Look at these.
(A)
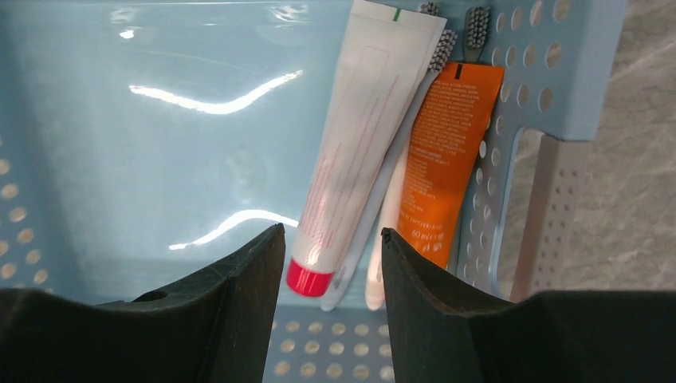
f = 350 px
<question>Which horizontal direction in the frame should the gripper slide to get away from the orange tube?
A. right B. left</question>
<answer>B</answer>
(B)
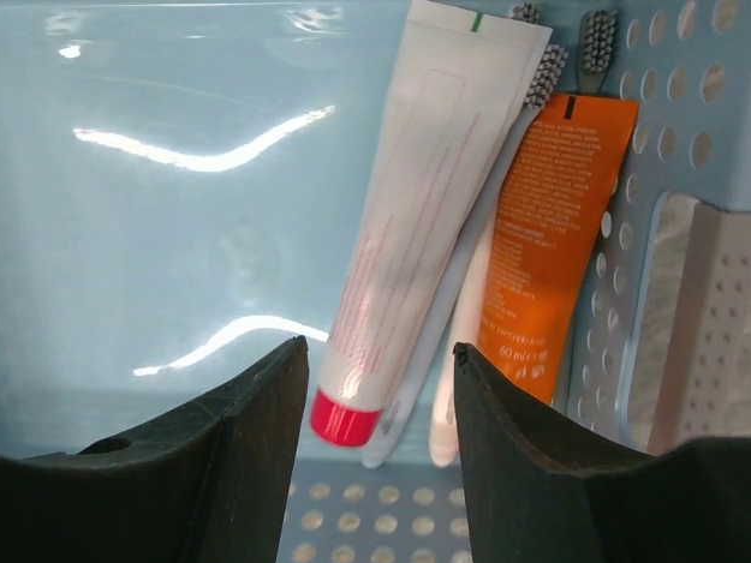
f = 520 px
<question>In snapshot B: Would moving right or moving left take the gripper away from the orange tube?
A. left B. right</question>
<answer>A</answer>
